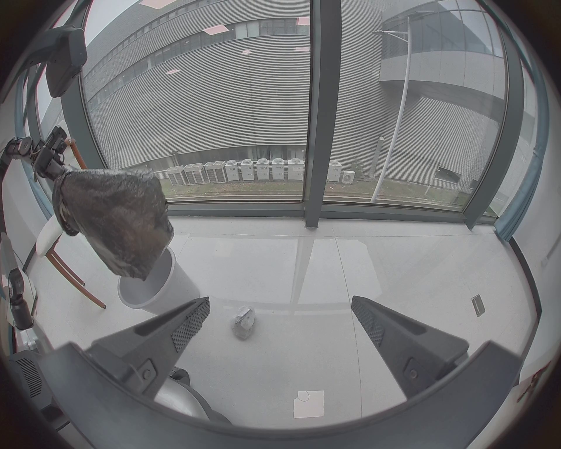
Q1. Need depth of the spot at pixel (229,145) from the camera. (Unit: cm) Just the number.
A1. 65.4

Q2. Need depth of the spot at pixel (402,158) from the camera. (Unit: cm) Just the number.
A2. 63.1

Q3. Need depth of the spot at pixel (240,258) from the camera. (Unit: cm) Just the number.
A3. 65.3

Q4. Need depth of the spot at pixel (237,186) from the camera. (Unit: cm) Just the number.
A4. 81.1

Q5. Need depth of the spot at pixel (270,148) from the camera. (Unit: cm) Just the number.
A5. 66.2

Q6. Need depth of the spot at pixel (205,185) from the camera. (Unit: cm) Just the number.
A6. 81.1

